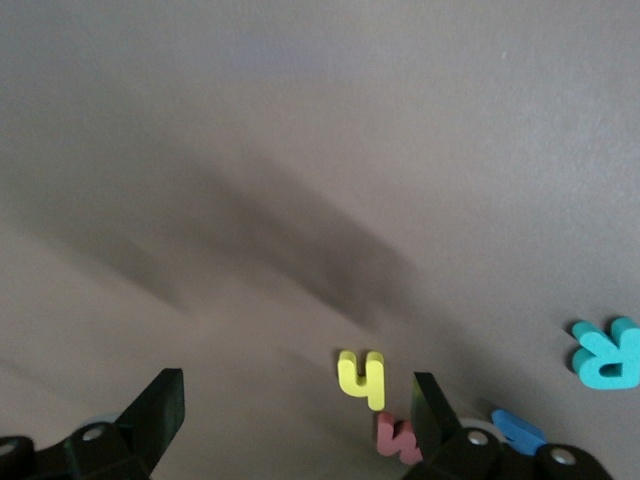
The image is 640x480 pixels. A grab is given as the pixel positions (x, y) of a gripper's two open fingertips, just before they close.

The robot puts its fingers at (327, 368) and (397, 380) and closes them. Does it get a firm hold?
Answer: Yes

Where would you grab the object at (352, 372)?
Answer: [[321, 376], [404, 382]]

